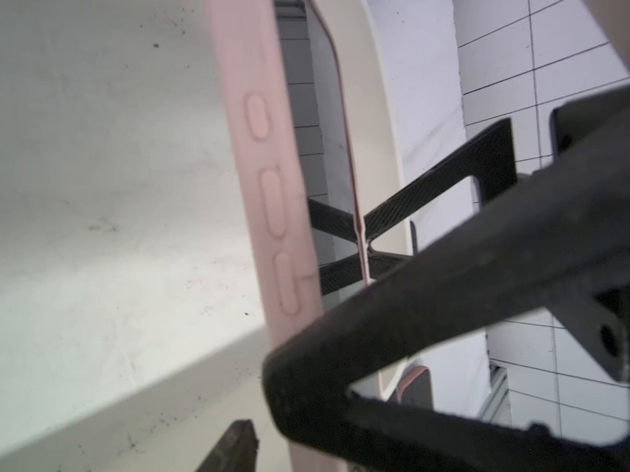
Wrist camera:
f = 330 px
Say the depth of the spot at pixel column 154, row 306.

Maybe 18.9 cm.

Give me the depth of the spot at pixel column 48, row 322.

I'd say 15.5 cm.

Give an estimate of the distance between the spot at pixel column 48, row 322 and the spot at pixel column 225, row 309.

Close to 9.2 cm.

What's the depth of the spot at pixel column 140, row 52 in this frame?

Its depth is about 18.8 cm.

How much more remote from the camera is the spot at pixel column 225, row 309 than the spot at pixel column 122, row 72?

Close to 3.9 cm.

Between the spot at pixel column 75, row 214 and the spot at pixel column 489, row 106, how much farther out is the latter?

That's about 39.8 cm.

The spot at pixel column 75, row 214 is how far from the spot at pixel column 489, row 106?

Estimated: 61.0 cm.

